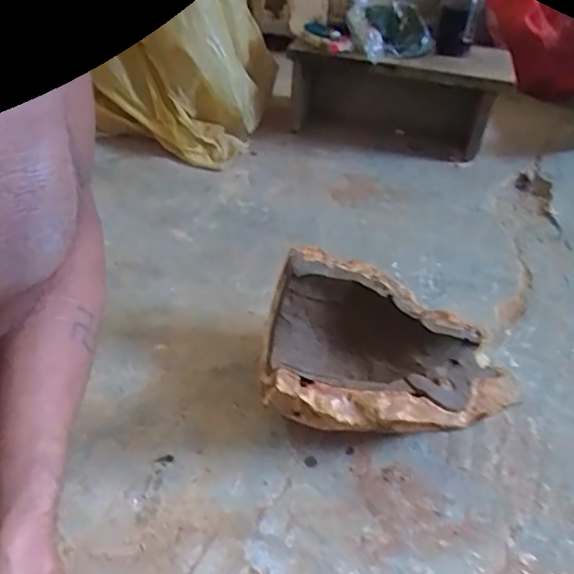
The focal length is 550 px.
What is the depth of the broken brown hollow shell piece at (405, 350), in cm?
54.3
